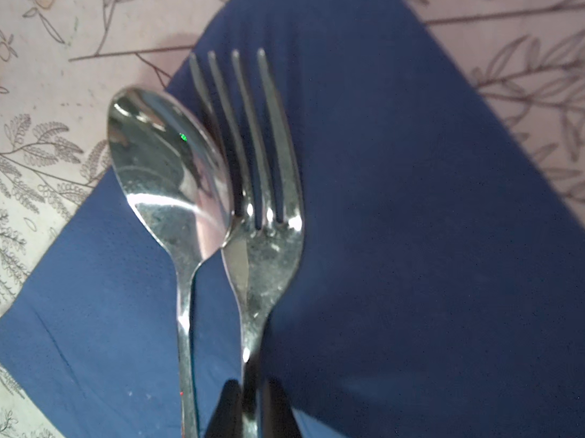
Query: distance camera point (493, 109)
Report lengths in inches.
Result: 2.7 inches
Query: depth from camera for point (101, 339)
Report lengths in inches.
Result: 5.0 inches
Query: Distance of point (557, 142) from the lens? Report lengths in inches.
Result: 2.6 inches
